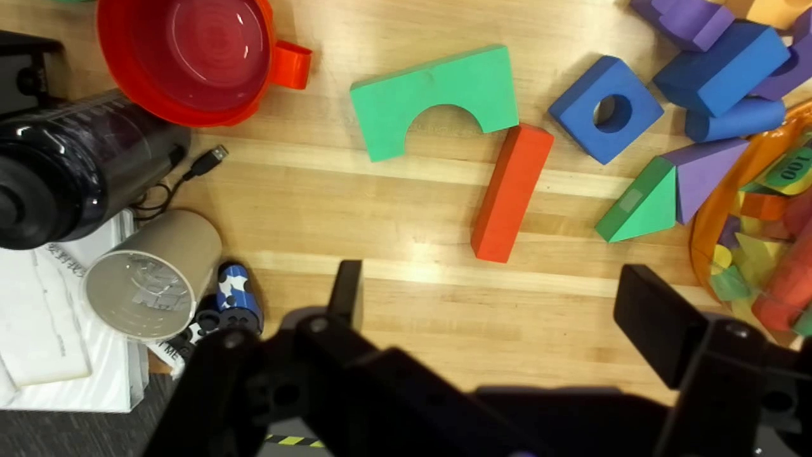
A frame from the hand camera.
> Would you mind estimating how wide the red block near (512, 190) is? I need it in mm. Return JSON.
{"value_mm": 47}
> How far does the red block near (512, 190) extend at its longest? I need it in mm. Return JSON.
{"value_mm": 151}
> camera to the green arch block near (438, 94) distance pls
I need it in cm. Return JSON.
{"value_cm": 43.6}
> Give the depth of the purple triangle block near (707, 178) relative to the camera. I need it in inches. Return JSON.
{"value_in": 19.3}
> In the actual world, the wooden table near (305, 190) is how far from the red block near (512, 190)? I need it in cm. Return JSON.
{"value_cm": 22.1}
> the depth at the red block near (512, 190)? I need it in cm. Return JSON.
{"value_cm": 48.0}
